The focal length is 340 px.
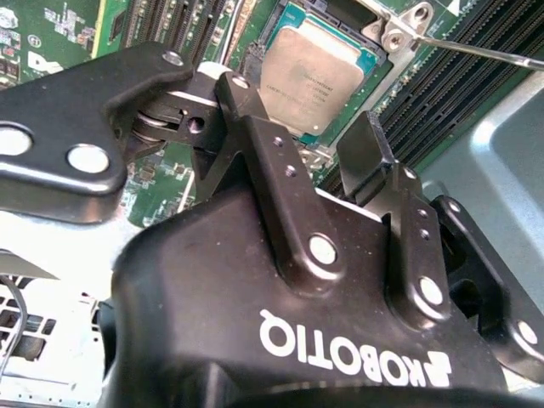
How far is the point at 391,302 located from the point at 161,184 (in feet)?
0.540

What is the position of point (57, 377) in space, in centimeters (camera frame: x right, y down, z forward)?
(-13.4, 11.0, 21.0)

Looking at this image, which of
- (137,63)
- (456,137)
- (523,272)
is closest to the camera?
(137,63)

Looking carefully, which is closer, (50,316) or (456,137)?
(456,137)

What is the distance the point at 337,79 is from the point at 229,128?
0.077 m

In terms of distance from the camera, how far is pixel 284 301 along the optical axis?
0.058 m

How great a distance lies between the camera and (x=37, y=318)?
0.222 meters

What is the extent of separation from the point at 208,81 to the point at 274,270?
0.072 meters

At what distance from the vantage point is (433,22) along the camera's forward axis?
13.8 centimetres

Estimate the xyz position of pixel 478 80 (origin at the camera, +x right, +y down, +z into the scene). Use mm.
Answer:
(95, -57, 154)

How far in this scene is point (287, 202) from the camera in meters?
0.067

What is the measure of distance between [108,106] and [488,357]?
3.83 inches

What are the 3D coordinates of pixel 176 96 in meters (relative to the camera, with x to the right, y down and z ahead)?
(-0.027, -0.030, 0.095)

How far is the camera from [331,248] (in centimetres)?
6.4

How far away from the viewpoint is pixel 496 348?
0.079 meters

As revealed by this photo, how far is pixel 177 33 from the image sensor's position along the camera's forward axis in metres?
0.139

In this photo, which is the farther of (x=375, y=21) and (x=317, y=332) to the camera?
(x=375, y=21)

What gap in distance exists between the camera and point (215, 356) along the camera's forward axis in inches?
1.84

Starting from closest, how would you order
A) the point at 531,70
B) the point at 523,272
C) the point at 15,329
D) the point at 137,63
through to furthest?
the point at 137,63, the point at 523,272, the point at 531,70, the point at 15,329

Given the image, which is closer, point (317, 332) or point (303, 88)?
point (317, 332)

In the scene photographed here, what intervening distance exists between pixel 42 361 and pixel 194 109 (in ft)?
0.676

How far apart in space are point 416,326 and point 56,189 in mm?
70

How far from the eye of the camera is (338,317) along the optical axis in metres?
0.061
